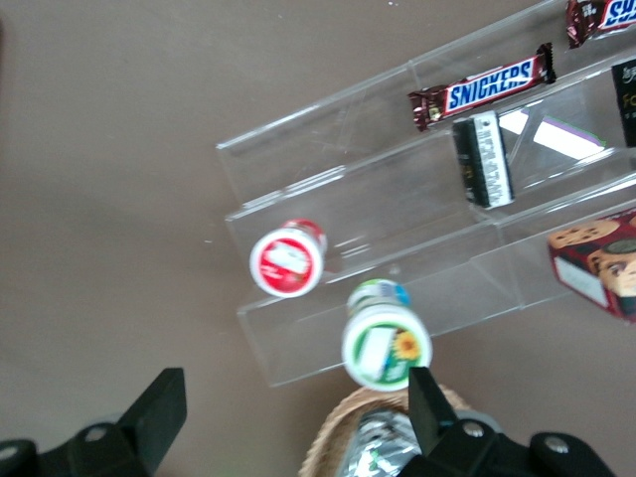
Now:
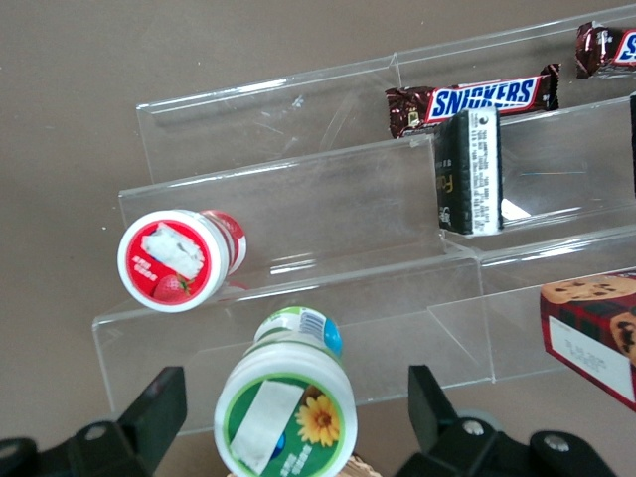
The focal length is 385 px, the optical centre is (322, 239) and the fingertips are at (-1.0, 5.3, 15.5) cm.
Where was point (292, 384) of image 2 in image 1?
[386, 328]
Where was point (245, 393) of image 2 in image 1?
[359, 337]
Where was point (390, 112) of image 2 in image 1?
[414, 111]
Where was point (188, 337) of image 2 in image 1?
[302, 309]
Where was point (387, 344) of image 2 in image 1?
[440, 294]
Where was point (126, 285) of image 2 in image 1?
[261, 285]
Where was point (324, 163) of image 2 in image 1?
[371, 168]
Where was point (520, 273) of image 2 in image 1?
[533, 226]
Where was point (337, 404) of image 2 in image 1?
[416, 336]
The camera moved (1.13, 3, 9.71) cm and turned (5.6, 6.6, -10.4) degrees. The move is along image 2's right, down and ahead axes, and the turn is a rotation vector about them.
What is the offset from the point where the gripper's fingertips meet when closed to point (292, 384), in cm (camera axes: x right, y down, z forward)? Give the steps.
In image 1: (386, 328)
Lens distortion: small
Without the rotation = (386, 328) rotated by (-5.6, -6.6, 10.4) degrees = (322, 374)
Shift in x = 322 − 292 = 30 px
Pixels from centre = 322 − 322 = 0 px
Depth = (focal length × move right − pixels from centre × move ahead) / shift = (385 × 1.13 − 0 × 9.71) / 30 = (435.05 − 0) / 30 = 435.05 / 30 = 14.5 cm
Right of the camera = (x − centre x) × depth / focal length = (292 − 322) × 14.5 / 385 = -1.1 cm
Down from the camera = (y − centre y) × depth / focal length = (384 − 239) × 14.5 / 385 = 5.5 cm
From the fingertips = (right, down, depth) − fingertips = (-1.1, 5.5, 14.5) − (-1.0, 5.3, 15.5) = (-0.1, 0.2, -1.0) cm
Between the fingers? yes
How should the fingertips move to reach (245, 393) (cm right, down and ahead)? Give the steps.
In image 1: (359, 337)
Lens distortion: small
Without the rotation = (359, 337) rotated by (-5.6, -6.6, 10.4) degrees = (293, 379)
Shift in x = 293 − 245 = 48 px
Pixels from centre = 293 − 322 = -29 px
Depth = (focal length × move right − pixels from centre × move ahead) / shift = (385 × 1.13 − (-29) × 9.71) / 48 = (435.05 − (-281.59)) / 48 = 716.64 / 48 = 14.9 cm
Right of the camera = (x − centre x) × depth / focal length = (245 − 322) × 14.9 / 385 = -3.0 cm
Down from the camera = (y − centre y) × depth / focal length = (393 − 239) × 14.9 / 385 = 6.0 cm
From the fingertips = (right, down, depth) − fingertips = (-3.0, 6.0, 14.9) − (-1.0, 5.3, 15.5) = (-2.0, 0.7, -0.6) cm
Between the fingers? maybe
